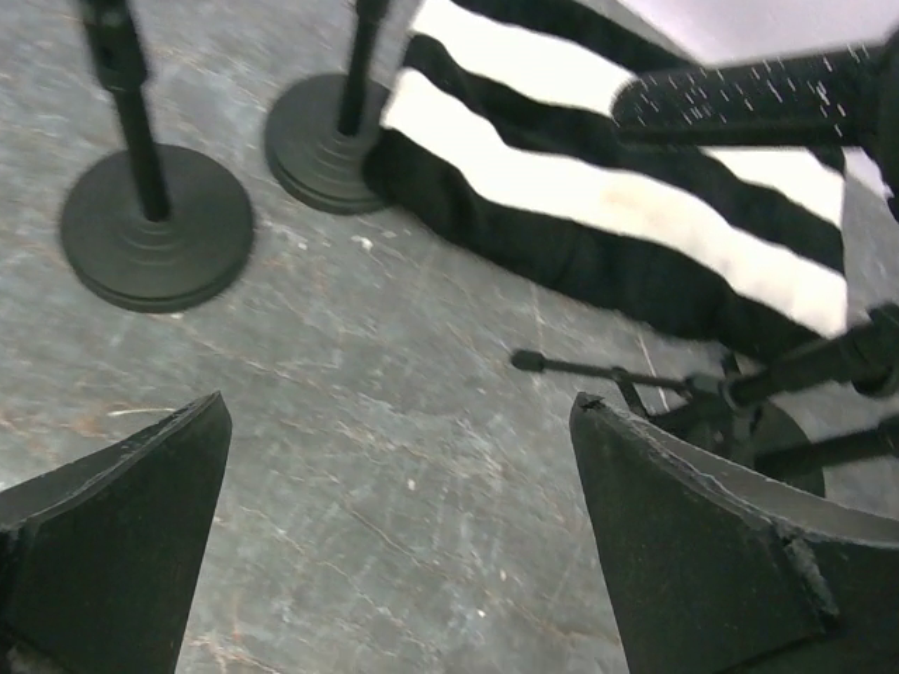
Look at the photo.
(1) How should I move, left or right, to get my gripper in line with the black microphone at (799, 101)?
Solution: For the black microphone at (799, 101), it's right.
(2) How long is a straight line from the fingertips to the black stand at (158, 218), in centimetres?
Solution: approx 26.0cm
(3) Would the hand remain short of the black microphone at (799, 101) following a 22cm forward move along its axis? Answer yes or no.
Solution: no
